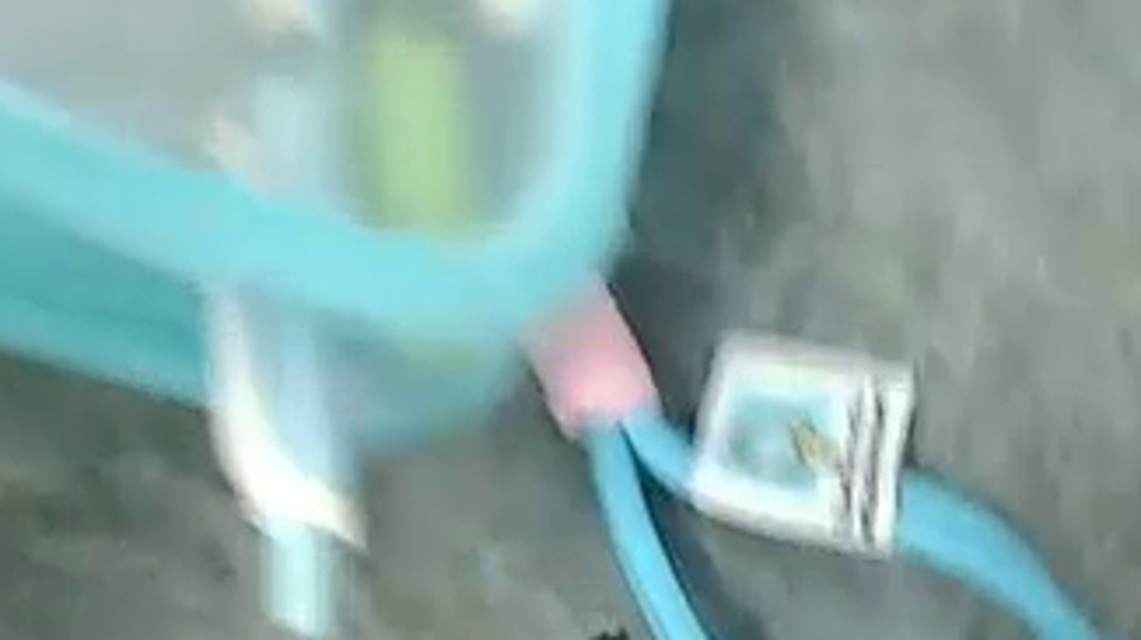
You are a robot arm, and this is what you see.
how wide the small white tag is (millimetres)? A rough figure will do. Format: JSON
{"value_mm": 31}
